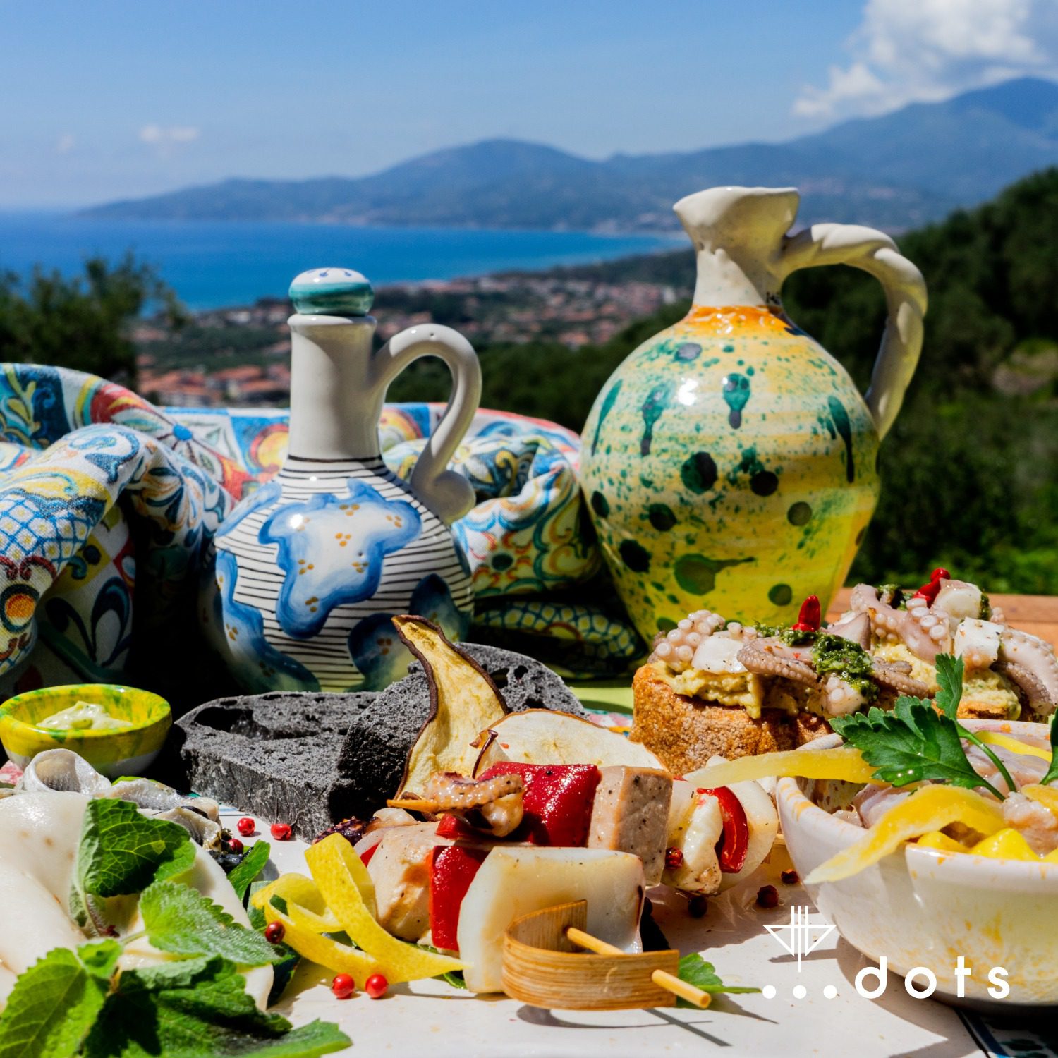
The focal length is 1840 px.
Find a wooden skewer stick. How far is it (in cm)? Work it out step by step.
Position in the image: (655, 975)
Edges: (566, 930), (709, 1003)
Span in pixels = sqrt((709 - 566)^2 + (1003 - 930)^2) = 161 px
True span: about 4.5 cm
Distance from the camera = focal length * true span / span in pixels = 1840 * 4.5 / 161 = 51.4 cm
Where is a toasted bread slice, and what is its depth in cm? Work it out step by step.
Position in the image: (710, 727)
Edges: (636, 716), (829, 733)
Span in pixels = sqrt((829 - 636)^2 + (733 - 716)^2) = 194 px
True span: about 7.0 cm
Distance from the camera = focal length * true span / span in pixels = 1840 * 7.0 / 194 = 66.4 cm
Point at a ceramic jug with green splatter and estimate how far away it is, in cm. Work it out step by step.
Position in the image: (747, 425)
Edges: (649, 638), (795, 190)
Span in pixels = sqrt((795 - 649)^2 + (638 - 190)^2) = 471 px
True span: about 21.4 cm
Distance from the camera = focal length * true span / span in pixels = 1840 * 21.4 / 471 = 83.6 cm
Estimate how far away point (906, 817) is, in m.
0.50
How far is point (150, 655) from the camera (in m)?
0.82
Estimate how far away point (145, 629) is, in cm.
81.4
